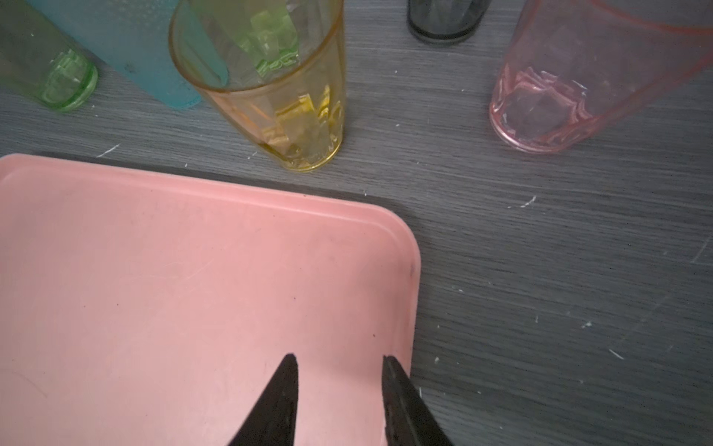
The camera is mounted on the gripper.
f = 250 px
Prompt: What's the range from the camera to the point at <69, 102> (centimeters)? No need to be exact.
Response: The camera is 24 centimeters from the point at <69, 102>.

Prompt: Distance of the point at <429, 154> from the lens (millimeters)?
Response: It's roughly 179 millimeters from the lens.

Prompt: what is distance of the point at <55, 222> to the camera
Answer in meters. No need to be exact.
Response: It's roughly 0.21 meters from the lens.

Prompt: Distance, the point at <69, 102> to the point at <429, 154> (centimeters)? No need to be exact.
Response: roughly 33 centimeters

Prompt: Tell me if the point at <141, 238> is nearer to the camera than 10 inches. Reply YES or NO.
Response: YES

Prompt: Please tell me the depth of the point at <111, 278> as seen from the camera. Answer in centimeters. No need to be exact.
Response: 19 centimeters.

